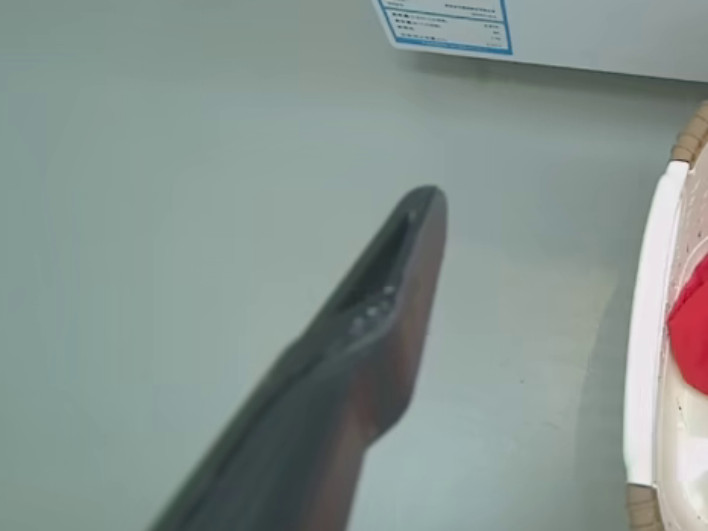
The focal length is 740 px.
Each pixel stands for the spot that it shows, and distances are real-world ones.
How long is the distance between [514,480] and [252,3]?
1.117ft

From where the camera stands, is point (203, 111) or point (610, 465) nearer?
point (610, 465)

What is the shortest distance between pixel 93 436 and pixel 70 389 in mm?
29

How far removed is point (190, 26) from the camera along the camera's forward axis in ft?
1.68

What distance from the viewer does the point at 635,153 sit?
0.42m

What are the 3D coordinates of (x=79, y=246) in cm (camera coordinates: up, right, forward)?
(1.3, -14.9, 48.4)

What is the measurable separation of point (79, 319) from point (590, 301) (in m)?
0.28

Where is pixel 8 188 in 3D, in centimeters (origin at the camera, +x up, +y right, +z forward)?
(4.7, -19.4, 50.4)

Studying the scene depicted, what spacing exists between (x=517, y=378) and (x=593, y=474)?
0.07 metres

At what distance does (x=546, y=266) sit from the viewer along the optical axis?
0.42 meters

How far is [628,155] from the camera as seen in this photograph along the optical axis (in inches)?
16.77

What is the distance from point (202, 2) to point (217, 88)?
6.7 cm

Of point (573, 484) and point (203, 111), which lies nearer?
point (573, 484)

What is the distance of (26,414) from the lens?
0.46 meters

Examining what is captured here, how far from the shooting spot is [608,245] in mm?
415

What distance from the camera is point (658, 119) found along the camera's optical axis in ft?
1.40

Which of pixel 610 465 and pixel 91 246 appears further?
pixel 91 246

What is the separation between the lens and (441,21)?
0.40m

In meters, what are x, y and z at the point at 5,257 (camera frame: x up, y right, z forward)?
(0.007, -0.189, 0.492)

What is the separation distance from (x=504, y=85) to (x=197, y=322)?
0.22m

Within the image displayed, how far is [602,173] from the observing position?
428 mm
